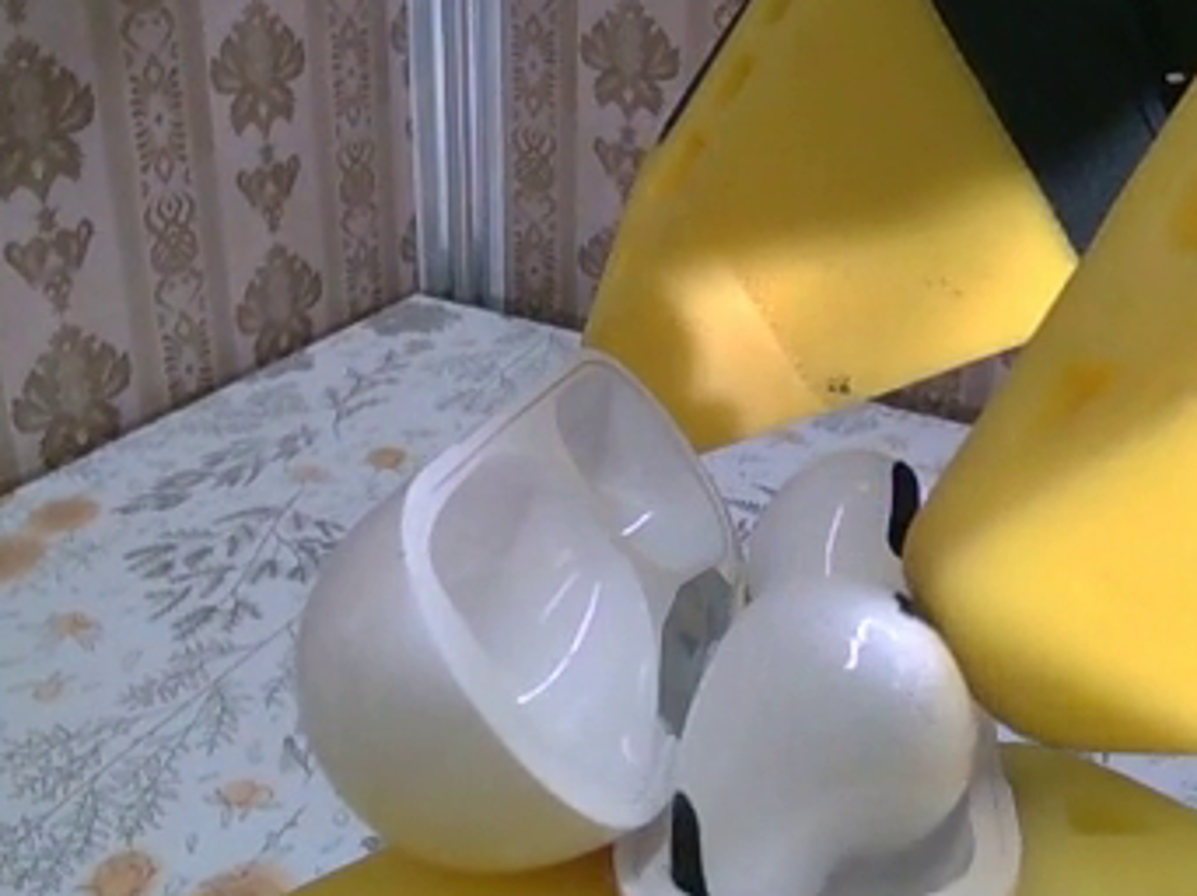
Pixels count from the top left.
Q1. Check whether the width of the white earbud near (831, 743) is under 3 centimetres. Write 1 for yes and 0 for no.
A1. 1

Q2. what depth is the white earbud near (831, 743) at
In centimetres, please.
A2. The estimated depth of the white earbud near (831, 743) from the camera is 6.7 centimetres.

